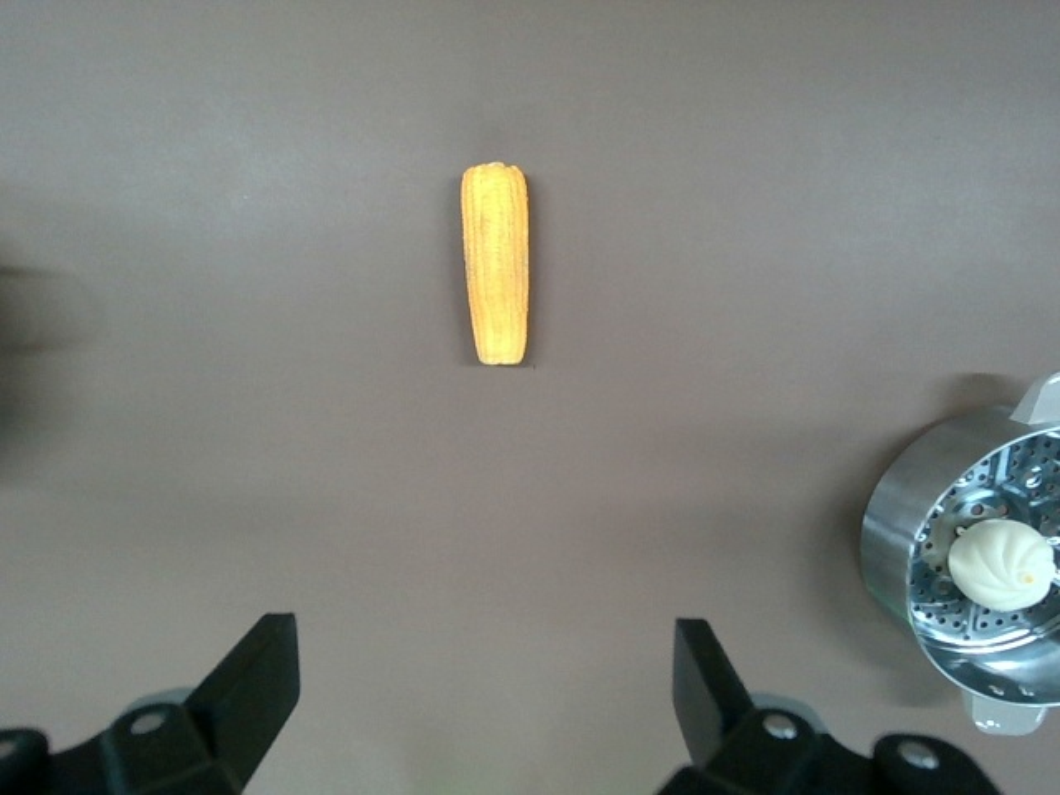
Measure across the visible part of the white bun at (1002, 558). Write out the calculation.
True size ≈ 7.8 cm
Edges: (986, 606), (1015, 521)
Size in pixels = √((1015 - 986)² + (606 - 521)²) = 90 px
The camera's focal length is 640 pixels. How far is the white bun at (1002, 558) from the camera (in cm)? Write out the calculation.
Depth = focal length · true size / size in pixels = 640 · 7.8 / 90 = 55.5 cm
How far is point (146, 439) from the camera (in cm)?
56.0
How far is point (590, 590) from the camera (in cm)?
58.9
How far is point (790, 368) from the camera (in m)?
0.547
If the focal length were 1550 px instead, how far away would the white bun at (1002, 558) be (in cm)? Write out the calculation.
Depth = focal length · true size / size in pixels = 1550 · 7.8 / 90 = 134.3 cm
